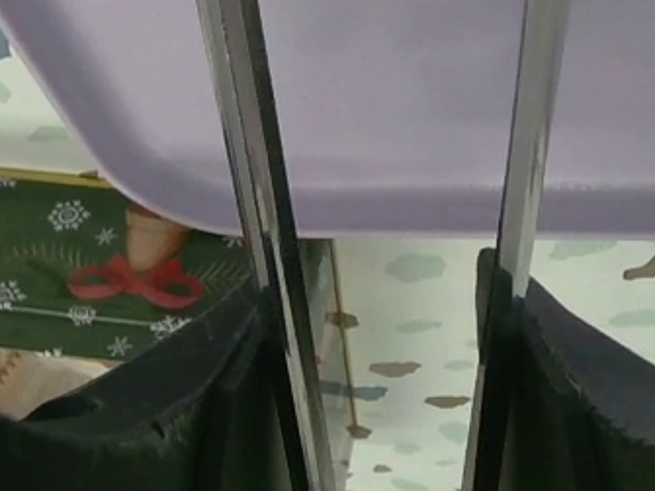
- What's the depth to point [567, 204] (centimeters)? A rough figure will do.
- 19 cm
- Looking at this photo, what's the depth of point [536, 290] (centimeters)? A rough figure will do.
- 12 cm
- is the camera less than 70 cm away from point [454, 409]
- yes
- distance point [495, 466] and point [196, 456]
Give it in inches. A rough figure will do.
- 2 in
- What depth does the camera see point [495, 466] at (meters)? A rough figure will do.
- 0.11 m
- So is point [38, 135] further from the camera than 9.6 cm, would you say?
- yes
